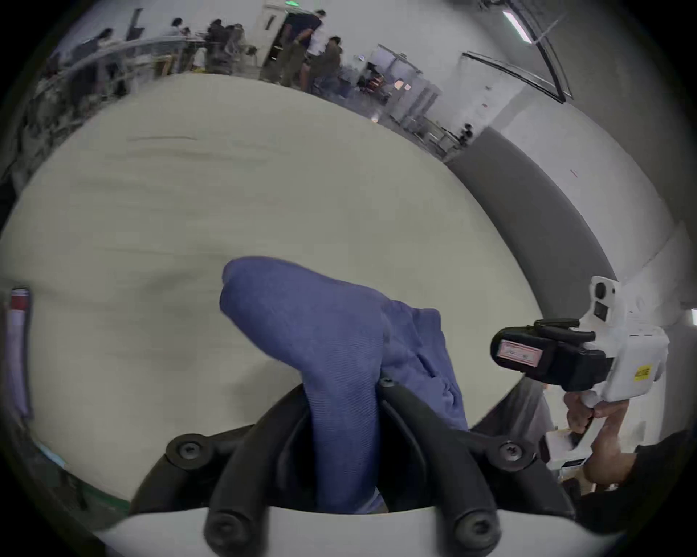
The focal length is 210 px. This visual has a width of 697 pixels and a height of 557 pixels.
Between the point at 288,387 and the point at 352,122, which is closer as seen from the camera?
the point at 288,387

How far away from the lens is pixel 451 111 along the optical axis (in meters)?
5.378

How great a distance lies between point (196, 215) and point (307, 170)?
0.239 metres

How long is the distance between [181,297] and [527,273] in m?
1.368

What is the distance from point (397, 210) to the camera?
0.461 metres

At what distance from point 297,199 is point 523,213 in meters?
1.271

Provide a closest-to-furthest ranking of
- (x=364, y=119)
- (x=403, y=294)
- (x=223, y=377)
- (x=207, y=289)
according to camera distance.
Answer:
(x=223, y=377) → (x=207, y=289) → (x=403, y=294) → (x=364, y=119)

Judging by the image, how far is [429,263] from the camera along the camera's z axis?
40.4 centimetres

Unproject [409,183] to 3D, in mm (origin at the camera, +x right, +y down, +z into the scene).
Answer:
(198, -314, 614)

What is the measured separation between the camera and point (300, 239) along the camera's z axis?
10.79 inches

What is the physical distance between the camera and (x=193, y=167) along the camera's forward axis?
0.791 feet

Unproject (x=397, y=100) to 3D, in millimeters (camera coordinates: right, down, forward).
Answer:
(1614, -5922, 5040)

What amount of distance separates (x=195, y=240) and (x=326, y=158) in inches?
14.44

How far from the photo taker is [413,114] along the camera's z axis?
4793 millimetres

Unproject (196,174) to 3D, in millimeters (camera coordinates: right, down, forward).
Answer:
(-237, -165, 239)

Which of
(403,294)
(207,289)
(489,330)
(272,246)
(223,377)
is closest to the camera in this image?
(223,377)

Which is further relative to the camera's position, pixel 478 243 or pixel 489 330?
pixel 478 243

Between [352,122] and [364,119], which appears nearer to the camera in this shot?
[352,122]

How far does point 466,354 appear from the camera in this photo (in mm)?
322

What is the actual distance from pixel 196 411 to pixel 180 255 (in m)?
0.162

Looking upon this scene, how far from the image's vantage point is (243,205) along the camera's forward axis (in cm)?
25.5

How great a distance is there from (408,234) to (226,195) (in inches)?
13.79

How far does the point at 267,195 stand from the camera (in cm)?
28.7
